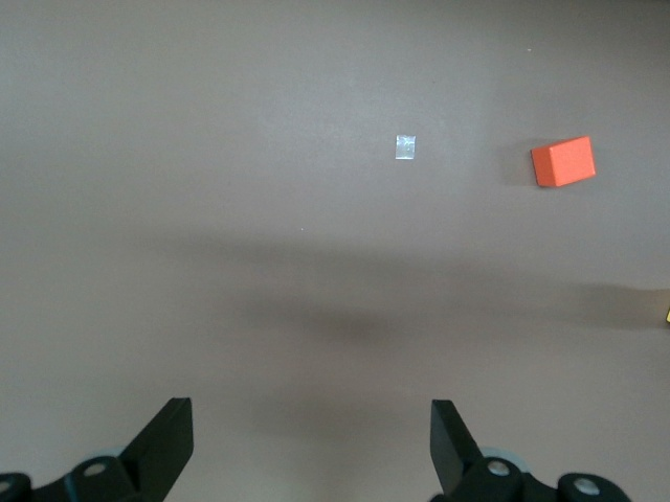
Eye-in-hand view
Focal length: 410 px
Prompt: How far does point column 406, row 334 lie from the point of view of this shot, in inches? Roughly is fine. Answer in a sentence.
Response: Point column 406, row 334 appears at a camera distance of 23 in.

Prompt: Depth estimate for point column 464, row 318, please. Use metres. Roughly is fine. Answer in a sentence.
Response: Point column 464, row 318 lies at roughly 0.57 m from the camera.

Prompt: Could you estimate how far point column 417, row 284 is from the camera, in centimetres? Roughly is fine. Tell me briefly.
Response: Point column 417, row 284 sits 56 cm from the camera.

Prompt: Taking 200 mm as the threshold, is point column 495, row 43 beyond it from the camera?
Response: Yes.

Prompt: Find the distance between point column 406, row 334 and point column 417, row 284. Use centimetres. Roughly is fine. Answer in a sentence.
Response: The vector from point column 406, row 334 to point column 417, row 284 has a length of 7 cm.

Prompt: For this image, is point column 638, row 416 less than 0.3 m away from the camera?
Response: No.

